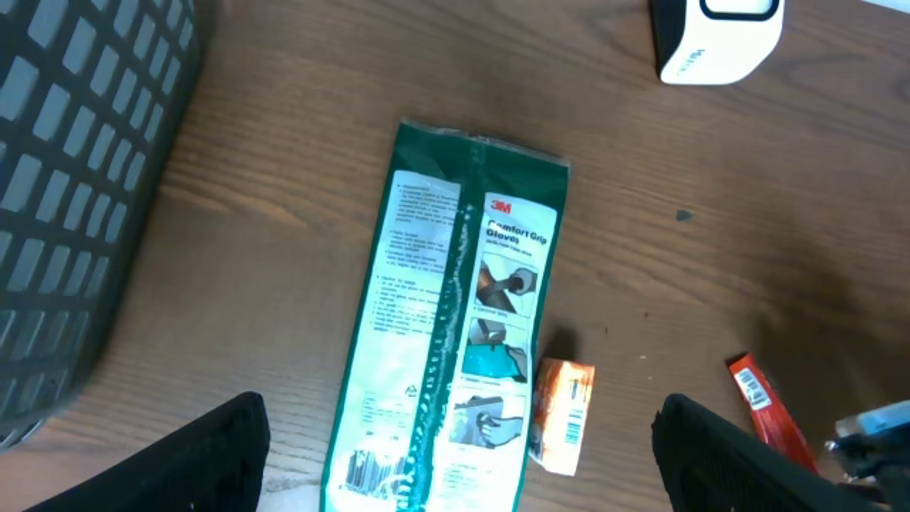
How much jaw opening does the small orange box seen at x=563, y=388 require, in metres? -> about 0.035 metres
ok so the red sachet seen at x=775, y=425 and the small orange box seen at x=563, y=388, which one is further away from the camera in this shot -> the red sachet
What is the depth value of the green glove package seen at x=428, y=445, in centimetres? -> about 31.1 centimetres
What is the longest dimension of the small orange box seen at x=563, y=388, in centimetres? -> about 7.5 centimetres
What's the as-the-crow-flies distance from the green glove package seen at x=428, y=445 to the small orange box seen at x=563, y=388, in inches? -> about 4.0 inches
